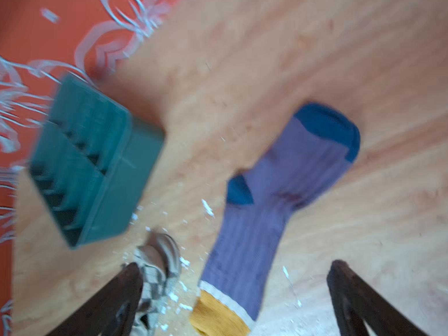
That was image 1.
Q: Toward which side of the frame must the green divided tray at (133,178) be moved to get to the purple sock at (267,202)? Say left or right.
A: Right.
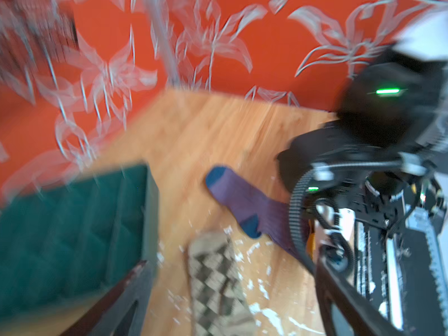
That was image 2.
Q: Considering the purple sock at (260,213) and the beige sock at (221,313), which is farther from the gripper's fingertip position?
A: The purple sock.
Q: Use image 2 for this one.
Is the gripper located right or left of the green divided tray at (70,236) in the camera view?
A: Right.
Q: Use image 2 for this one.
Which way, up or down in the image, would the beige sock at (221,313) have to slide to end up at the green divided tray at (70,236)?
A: Up.
